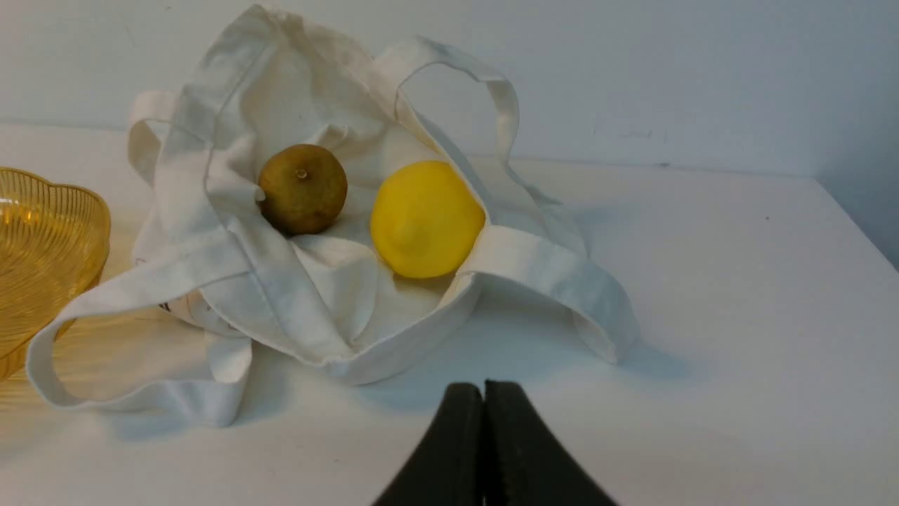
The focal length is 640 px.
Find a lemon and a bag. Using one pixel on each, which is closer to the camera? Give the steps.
Lemon: at (425, 211), depth ≈ 33.7 cm
Bag: at (289, 86), depth ≈ 43.6 cm
Compare the depths: 33.7 < 43.6
Answer: lemon
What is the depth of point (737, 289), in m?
0.429
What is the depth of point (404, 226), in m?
0.337
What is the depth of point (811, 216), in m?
0.522
